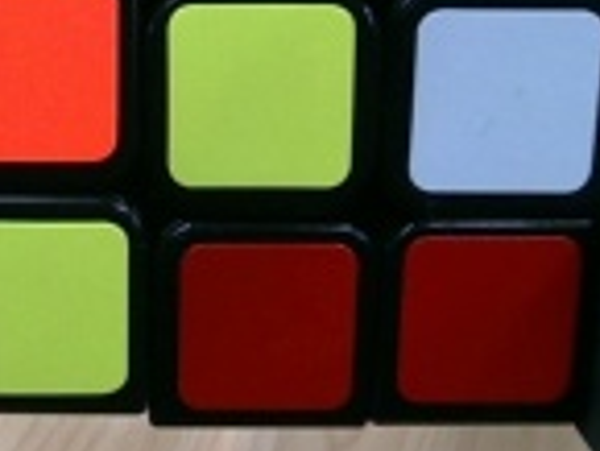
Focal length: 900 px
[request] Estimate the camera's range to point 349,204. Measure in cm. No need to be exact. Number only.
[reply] 8
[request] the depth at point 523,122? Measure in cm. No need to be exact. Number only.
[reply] 8
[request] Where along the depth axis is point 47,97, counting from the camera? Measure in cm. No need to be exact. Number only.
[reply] 8
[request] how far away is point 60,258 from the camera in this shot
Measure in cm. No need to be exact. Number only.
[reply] 8
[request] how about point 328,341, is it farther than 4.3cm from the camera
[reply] Yep.
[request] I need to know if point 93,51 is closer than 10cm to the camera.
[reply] Yep.
